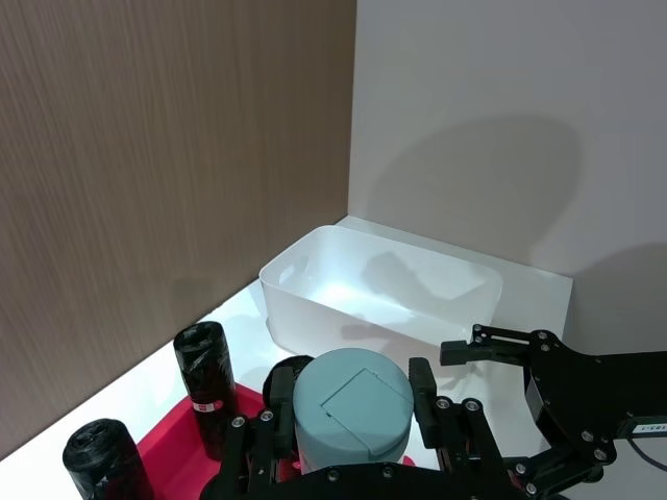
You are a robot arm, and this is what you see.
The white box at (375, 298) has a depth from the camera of 69.6 cm.
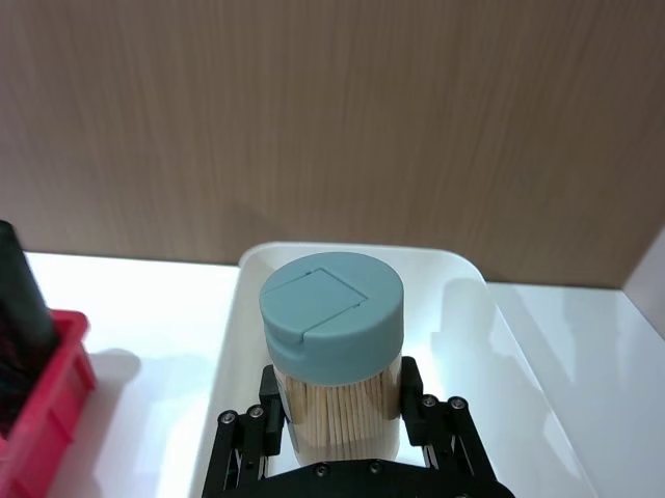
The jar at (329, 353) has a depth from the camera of 11.2 cm.
